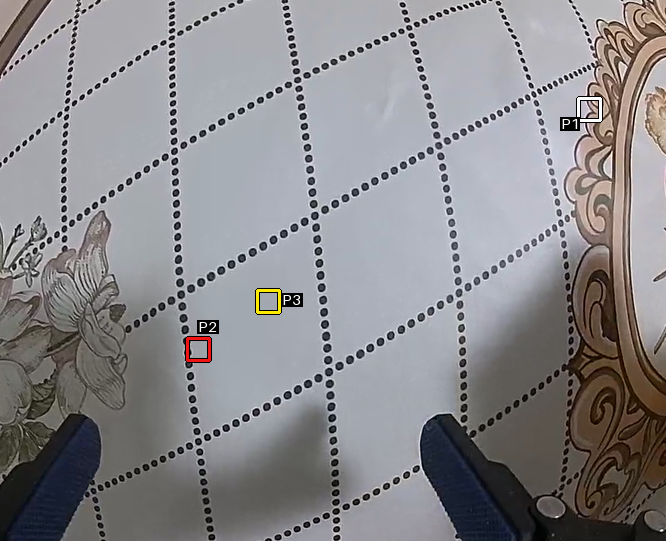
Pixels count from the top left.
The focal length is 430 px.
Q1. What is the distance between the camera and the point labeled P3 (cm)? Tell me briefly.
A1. Estimated at 16.7 centimetres.

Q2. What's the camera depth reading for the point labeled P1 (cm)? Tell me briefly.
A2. Its depth is about 18.3 centimetres.

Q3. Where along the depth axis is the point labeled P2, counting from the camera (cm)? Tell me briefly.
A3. The point labeled P2 sits about 16.3 centimetres away.

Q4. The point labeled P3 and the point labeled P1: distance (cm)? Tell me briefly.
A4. Looks like 19.1 centimetres.

